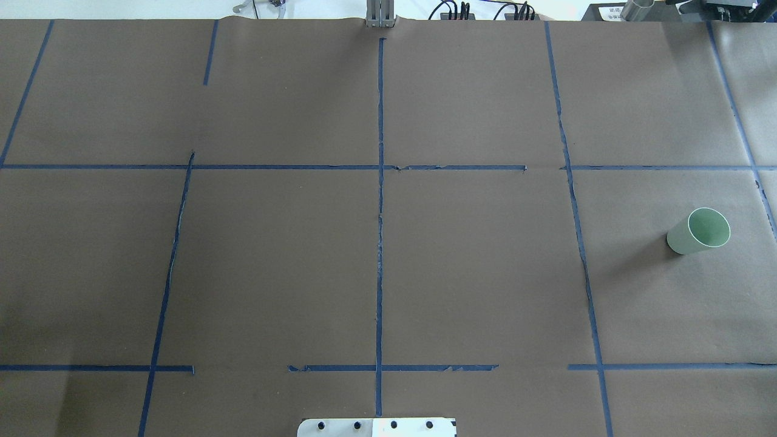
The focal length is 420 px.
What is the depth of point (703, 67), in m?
0.99
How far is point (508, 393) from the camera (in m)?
0.74
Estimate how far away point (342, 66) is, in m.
0.99
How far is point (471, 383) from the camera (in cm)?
75.1
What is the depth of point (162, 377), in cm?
74.7
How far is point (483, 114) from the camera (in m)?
0.94
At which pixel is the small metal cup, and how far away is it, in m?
(634, 10), 1.073 m
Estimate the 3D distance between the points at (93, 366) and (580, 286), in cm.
91.0
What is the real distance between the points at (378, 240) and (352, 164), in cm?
17.6
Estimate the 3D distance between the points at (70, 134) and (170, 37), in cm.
31.9
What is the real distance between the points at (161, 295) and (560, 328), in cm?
75.4
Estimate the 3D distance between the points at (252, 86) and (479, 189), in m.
0.56
